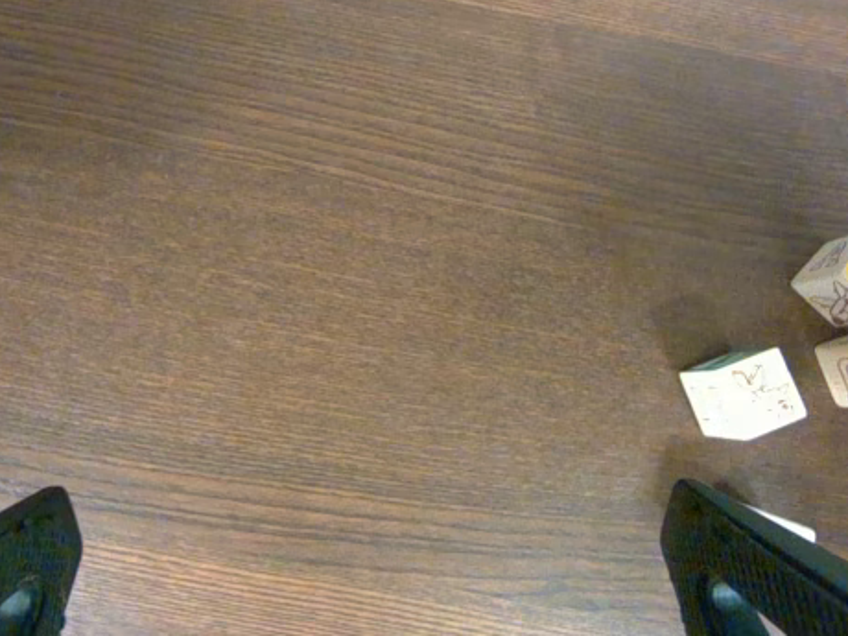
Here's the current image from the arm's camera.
the cream cube at (740, 388) depth along approach from the jaw tips (centimetres): 13.4
hand lateral shift for the cream cube at (740, 388) (centimetres): 15.0 to the right
